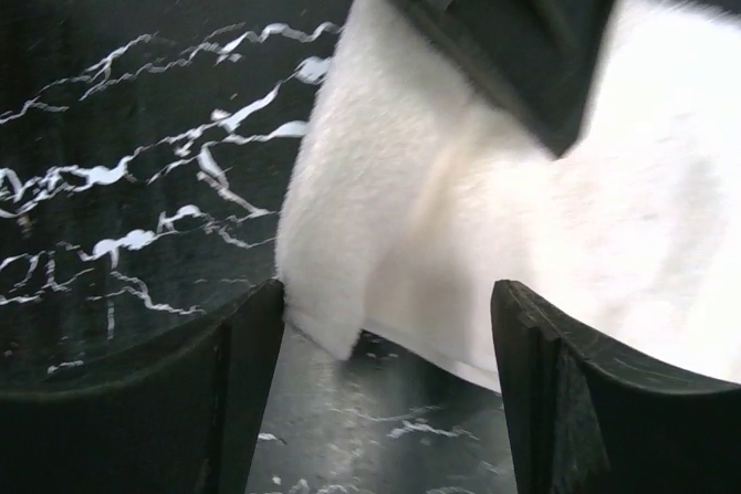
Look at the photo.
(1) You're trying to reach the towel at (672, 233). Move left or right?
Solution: right
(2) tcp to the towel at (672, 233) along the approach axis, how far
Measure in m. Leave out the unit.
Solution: 0.031
